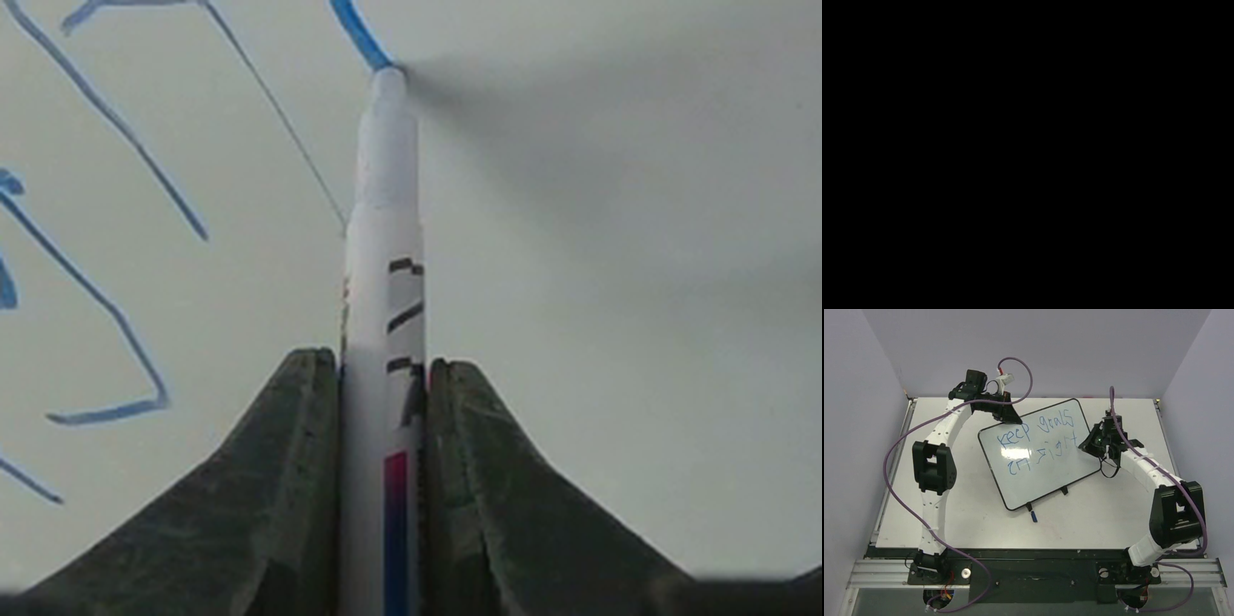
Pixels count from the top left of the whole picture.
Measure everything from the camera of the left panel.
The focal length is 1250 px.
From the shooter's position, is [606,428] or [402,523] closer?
[402,523]

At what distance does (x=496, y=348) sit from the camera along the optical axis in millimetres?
192

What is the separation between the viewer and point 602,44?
16.1 cm

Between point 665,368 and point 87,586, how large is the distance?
0.124m

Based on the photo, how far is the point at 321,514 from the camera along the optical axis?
0.330 feet

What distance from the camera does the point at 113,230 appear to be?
0.191 metres

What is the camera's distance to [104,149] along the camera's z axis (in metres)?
0.183

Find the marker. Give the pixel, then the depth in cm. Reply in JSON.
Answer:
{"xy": [382, 161], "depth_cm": 15.9}

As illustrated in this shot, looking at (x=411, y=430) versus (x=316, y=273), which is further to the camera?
(x=316, y=273)

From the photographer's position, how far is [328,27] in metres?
0.166

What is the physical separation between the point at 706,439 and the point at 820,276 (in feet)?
0.111

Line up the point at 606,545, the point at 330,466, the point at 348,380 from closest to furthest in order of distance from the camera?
1. the point at 606,545
2. the point at 330,466
3. the point at 348,380

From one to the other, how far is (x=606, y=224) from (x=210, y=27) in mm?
62

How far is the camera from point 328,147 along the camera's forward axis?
0.580 feet

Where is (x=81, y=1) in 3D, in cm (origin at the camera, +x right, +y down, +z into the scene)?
(-4.5, -4.2, 16.9)

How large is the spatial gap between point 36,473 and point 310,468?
13.6 cm

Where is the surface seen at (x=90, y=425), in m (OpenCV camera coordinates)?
(-0.056, 0.020, 0.217)

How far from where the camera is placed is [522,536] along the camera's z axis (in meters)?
0.090
